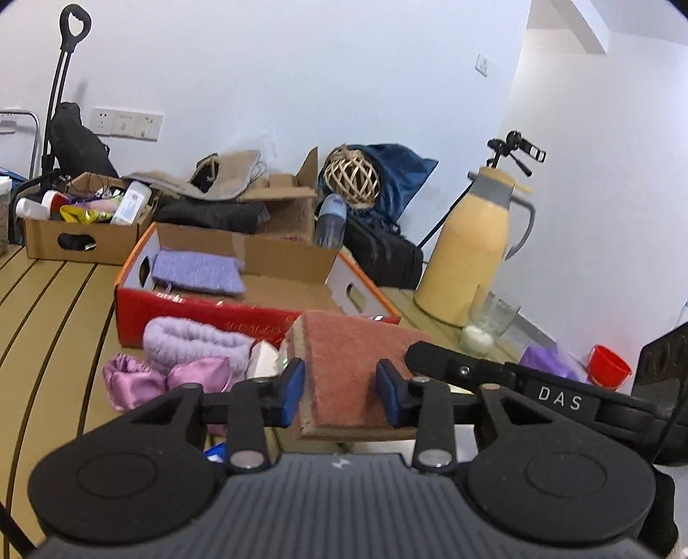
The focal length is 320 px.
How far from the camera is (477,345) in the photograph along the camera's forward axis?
51.0 cm

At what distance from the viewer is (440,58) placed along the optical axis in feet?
3.371

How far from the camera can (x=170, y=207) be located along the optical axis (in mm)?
535

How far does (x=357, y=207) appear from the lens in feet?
3.326

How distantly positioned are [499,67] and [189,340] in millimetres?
1655

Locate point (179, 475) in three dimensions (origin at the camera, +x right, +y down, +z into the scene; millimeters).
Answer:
(-32, 37, 49)

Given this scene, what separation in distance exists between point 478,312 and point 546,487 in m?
0.498

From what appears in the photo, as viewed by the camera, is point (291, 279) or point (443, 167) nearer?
point (291, 279)

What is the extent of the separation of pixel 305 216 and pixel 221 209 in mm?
229

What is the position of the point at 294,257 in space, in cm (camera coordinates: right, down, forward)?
(-8.1, -5.1, 54.7)

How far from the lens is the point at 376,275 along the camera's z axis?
671 mm

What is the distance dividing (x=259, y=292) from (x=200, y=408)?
41.5 centimetres

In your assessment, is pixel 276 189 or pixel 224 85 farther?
pixel 224 85

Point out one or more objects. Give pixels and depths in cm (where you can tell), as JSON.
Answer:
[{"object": "yellow thermos jug", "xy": [469, 250], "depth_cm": 55.4}, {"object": "glass", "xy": [490, 323]}, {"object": "fluffy lilac headband", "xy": [194, 344], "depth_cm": 25.2}, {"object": "open red box", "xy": [207, 314], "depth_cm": 29.3}, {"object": "pink satin scrunchie", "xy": [142, 381], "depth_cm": 20.2}, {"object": "folded rust-pink towel", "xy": [348, 361], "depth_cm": 15.6}]

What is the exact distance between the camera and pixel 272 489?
5.0 centimetres

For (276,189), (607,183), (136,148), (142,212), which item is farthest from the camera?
(607,183)

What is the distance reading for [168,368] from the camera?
24.5cm

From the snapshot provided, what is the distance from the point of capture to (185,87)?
0.773 metres
